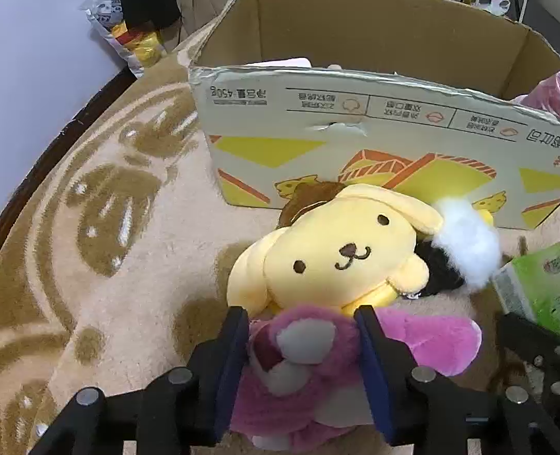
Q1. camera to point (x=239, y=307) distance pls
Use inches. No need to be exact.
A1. The depth is 4 inches.

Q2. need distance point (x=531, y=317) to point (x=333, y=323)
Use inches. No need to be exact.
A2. Best guess: 4 inches.

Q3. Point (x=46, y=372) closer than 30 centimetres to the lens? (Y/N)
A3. Y

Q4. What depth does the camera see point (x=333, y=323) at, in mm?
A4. 100 millimetres from the camera.

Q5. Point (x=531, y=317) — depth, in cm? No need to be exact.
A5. That's 12 centimetres.

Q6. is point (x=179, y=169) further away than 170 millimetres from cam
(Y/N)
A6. Y

